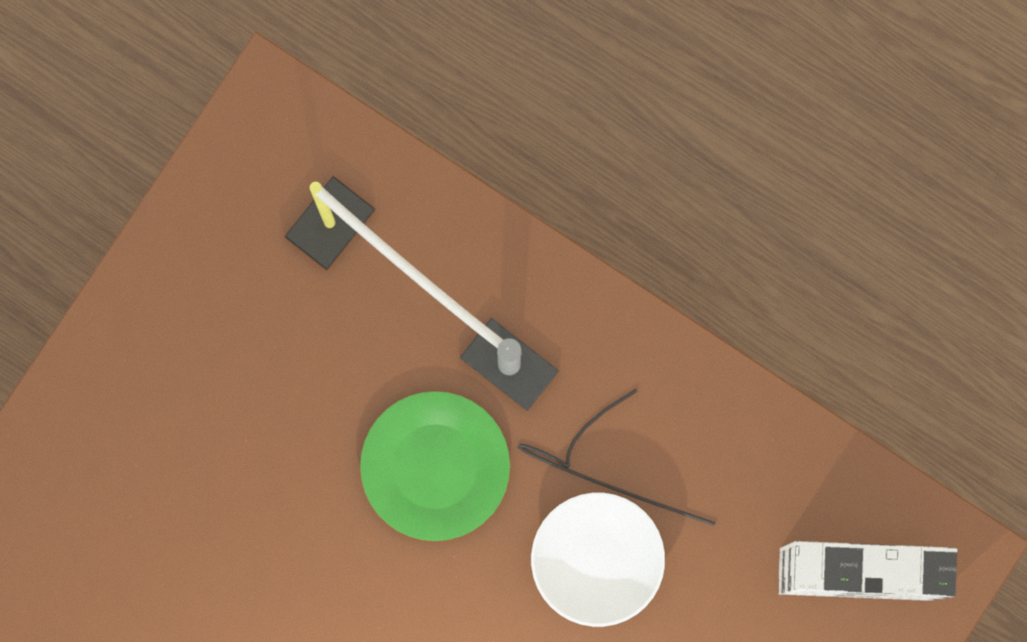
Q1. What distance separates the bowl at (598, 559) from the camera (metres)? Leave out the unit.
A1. 5.31

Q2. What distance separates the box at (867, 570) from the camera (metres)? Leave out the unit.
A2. 5.02

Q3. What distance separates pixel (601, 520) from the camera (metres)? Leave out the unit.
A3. 5.31

